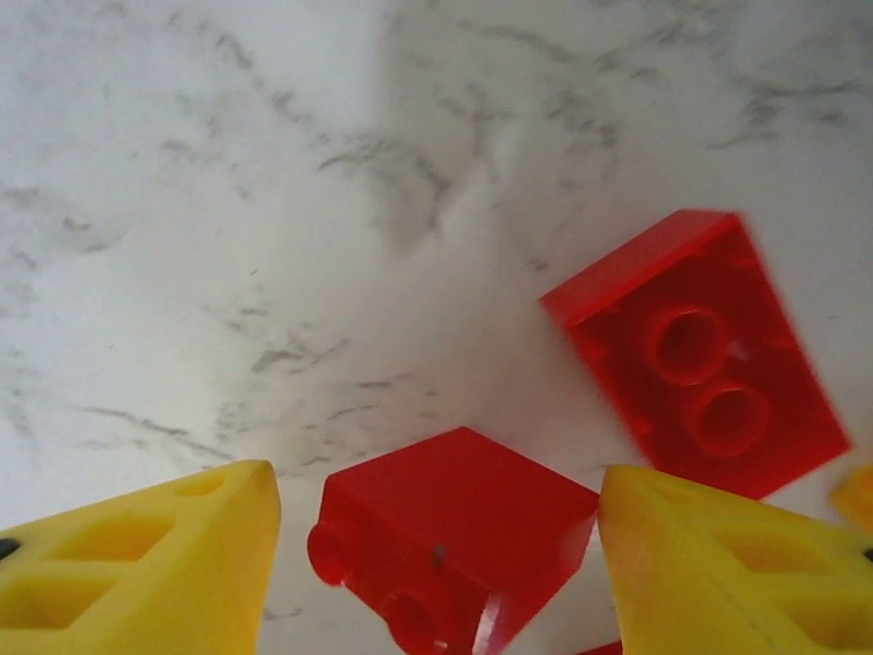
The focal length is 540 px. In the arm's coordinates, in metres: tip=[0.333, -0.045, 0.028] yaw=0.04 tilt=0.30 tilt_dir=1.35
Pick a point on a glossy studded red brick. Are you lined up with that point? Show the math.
Glossy studded red brick: pixel (464, 553)
Going straight down, the gripper lands at: (440, 491)
Offset right in the picture ≈ 0.001 m
Offset up in the picture ≈ 0.002 m
Picture right, in the arm's axes = (cos(yaw), sin(yaw)) = (cos(0.04), sin(0.04)) = (0.999, 0.040)
Picture up, in the arm's axes = (-sin(yaw), cos(yaw)) = (-0.040, 0.999)
Move = offset right · picture right + offset up · picture up = 0.001 · (0.999, 0.040) + 0.002 · (-0.040, 0.999) = (0.001, 0.002) m
Goal = tip + move = (0.333, -0.045) + (0.001, 0.002) = (0.334, -0.043) m
Length of the move = √(0.001² + 0.002²) = 0.002 m
Lined up (within 0.02 m)? 0.002 < 0.02, so yes
